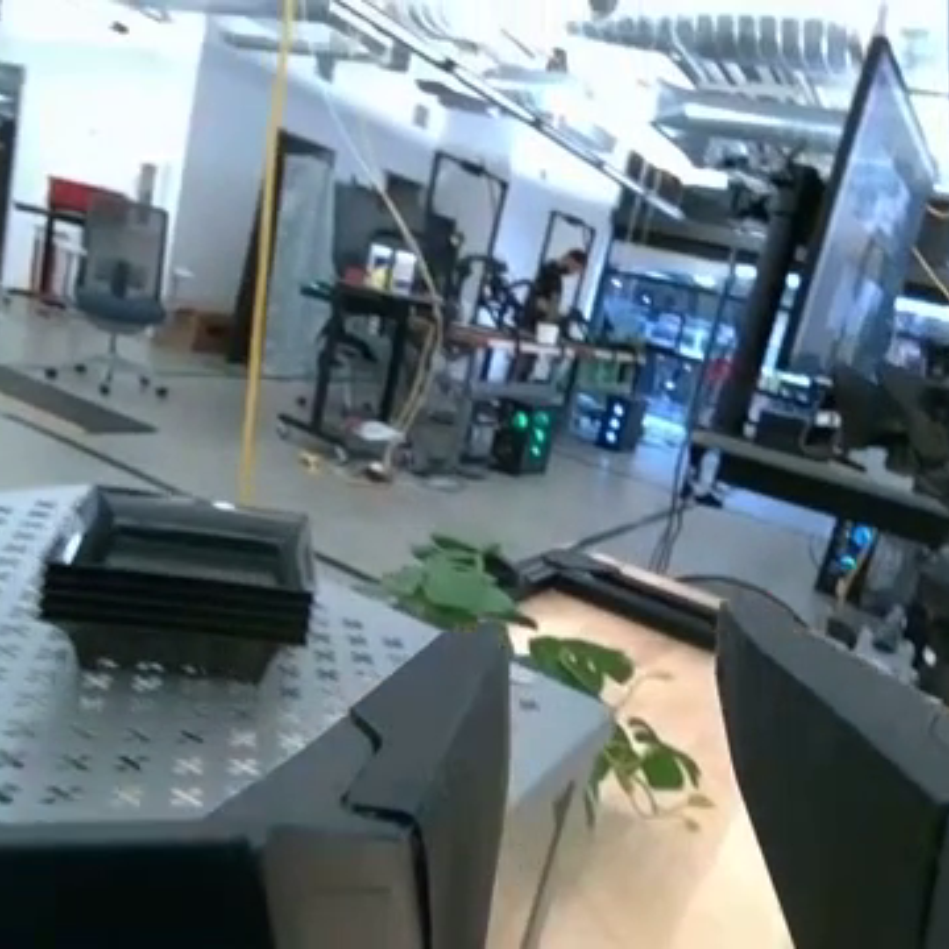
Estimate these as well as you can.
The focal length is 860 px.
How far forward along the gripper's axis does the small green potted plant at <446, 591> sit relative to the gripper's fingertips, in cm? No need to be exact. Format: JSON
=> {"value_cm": 26}
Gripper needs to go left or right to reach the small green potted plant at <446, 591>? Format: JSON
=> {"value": "left"}
